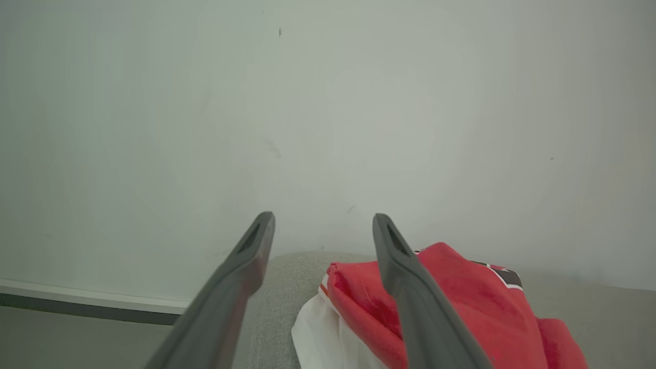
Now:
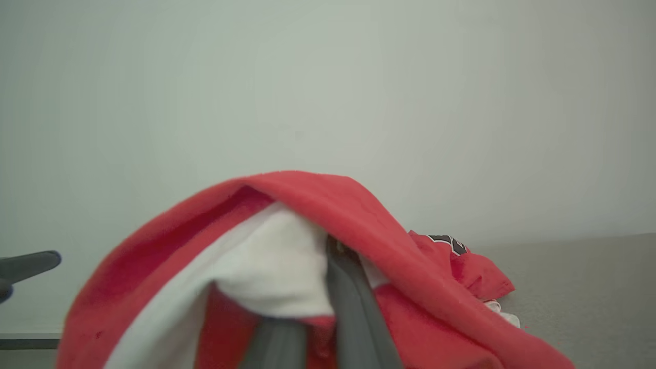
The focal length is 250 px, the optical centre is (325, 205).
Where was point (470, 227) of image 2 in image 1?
[466, 243]
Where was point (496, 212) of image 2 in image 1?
[502, 233]
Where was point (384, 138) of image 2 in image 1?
[414, 87]
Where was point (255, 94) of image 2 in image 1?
out of view
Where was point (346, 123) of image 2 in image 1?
[369, 38]
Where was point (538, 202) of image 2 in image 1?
[547, 235]
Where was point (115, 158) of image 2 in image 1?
out of view
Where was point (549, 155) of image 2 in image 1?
[584, 184]
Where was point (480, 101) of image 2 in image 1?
[550, 84]
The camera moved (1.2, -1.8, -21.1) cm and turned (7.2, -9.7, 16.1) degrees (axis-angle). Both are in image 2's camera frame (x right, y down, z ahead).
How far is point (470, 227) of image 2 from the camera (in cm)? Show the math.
Match in image 1: (466, 243)
Lens distortion: small
Corrected for the turn = (466, 243) rotated by (-7.2, 9.7, -16.1) degrees = (542, 229)
Parallax in x = 542 − 470 = 72 px
Pixels from centre = 542 − 325 = 217 px
Depth = (focal length × move right − pixels from centre × move ahead) ÷ parallax = (250 × 1.2 − 217 × (-21.1)) ÷ 72 = (300 − (-4578.7)) ÷ 72 = 4878.7 ÷ 72 = 67.8 cm
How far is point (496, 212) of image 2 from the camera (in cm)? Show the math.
Match in image 1: (502, 233)
Lens distortion: small
Corrected for the turn = (502, 233) rotated by (-7.2, 9.7, -16.1) degrees = (583, 206)
Parallax in x = 583 − 496 = 87 px
Pixels from centre = 583 − 325 = 258 px
Depth = (focal length × move right − pixels from centre × move ahead) ÷ parallax = (250 × 1.2 − 258 × (-21.1)) ÷ 87 = (300 − (-5443.8)) ÷ 87 = 5743.8 ÷ 87 = 66.0 cm
